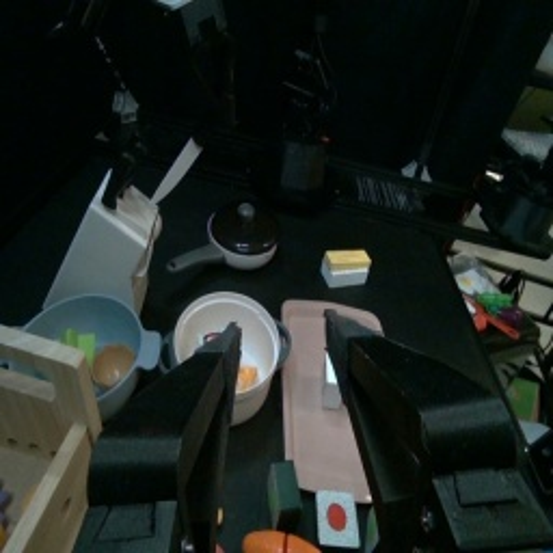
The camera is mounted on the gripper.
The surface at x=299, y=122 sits 28.9 inches from the camera.
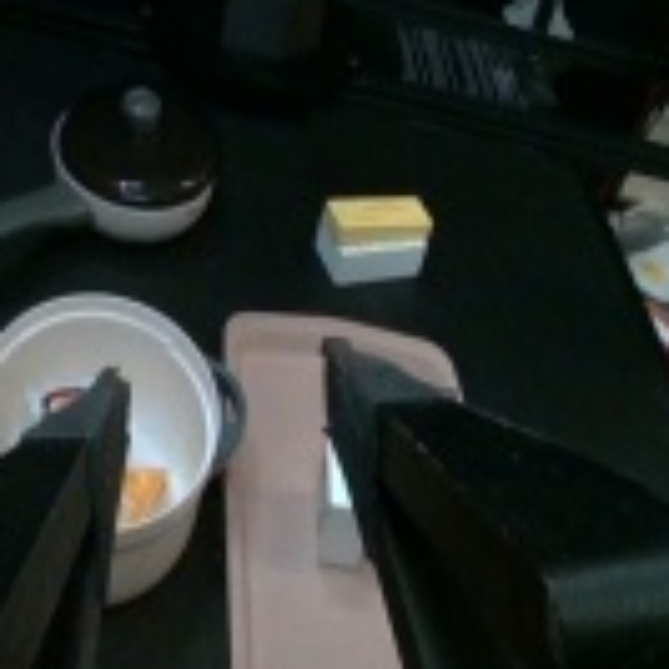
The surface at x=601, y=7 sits 33.9 inches from the camera.
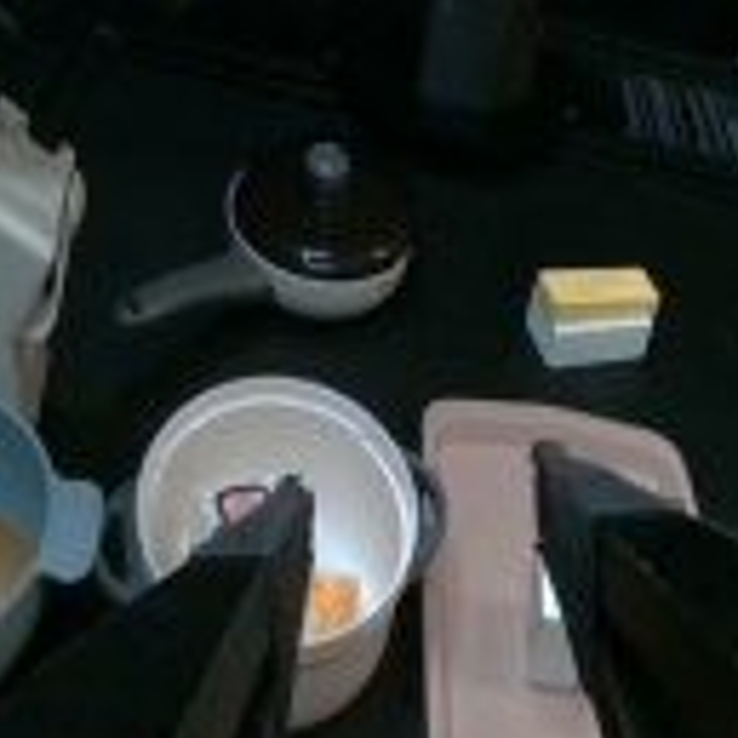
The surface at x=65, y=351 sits 20.7 inches from the camera.
